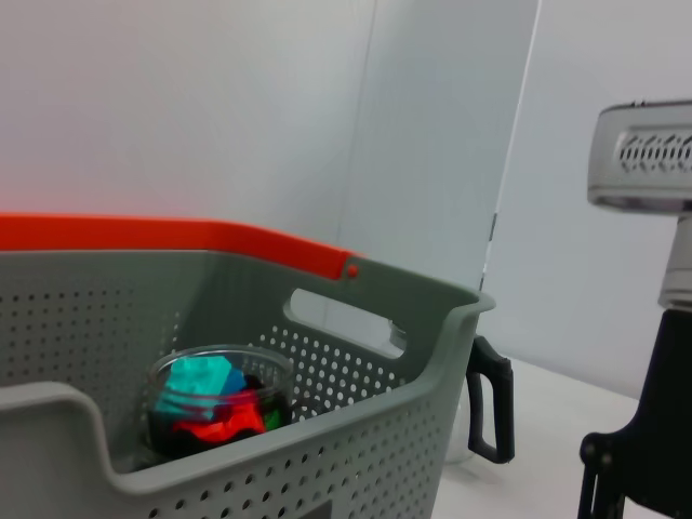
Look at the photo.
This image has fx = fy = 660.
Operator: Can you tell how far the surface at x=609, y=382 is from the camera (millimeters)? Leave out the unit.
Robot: 912
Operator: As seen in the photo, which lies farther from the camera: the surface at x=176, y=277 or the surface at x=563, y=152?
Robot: surface at x=563, y=152
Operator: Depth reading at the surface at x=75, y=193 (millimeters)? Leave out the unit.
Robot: 452
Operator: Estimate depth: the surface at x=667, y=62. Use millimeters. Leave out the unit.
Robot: 835
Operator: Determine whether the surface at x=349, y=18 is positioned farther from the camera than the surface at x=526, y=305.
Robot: No.
